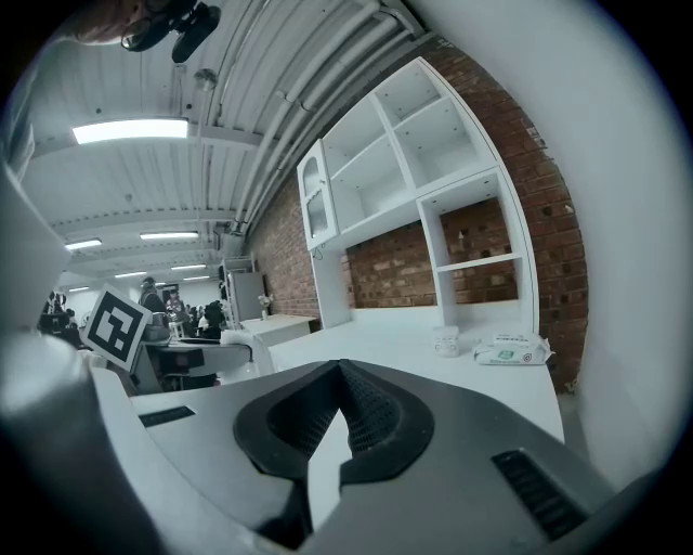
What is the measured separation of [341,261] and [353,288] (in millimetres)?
225

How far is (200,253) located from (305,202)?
4.302m

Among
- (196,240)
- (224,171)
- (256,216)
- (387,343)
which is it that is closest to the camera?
(387,343)

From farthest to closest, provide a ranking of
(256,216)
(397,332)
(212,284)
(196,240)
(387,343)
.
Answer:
(212,284) > (196,240) > (256,216) > (397,332) > (387,343)

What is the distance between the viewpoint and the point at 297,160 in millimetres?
1588

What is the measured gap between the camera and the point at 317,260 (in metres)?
0.999

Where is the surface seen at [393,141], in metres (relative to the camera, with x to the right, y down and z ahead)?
(0.186, -0.535, 0.517)

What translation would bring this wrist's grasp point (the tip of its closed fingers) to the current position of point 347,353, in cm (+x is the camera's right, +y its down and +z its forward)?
(1.1, 22.4, 46.0)

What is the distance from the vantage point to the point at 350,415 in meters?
0.085

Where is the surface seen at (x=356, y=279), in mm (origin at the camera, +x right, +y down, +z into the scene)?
(76, 7, 1138)

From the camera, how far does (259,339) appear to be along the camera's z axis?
1.209 meters

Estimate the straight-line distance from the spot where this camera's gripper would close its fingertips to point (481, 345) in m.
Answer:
0.413

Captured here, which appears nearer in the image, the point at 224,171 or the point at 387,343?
the point at 387,343

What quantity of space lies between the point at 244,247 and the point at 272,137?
3154 millimetres

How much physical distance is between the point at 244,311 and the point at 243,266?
1.094 m

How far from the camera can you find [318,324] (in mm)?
1551

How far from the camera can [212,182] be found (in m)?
1.810

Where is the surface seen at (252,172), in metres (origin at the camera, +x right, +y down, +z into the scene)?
(-1.063, -1.202, 1.529)

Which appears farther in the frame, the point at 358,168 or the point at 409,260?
the point at 409,260

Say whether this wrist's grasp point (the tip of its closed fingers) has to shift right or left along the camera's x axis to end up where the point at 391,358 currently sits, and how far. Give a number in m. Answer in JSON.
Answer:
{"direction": "right", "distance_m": 0.151}

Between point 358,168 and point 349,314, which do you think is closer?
point 358,168

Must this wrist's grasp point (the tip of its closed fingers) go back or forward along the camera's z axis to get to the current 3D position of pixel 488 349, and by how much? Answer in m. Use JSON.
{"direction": "forward", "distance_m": 0.183}

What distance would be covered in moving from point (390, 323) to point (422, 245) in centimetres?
45.5

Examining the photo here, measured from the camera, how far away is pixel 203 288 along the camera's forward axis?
3.662m

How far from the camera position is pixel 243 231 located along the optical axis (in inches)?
109.47

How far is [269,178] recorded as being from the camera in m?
1.754

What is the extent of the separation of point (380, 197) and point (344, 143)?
43.9 cm
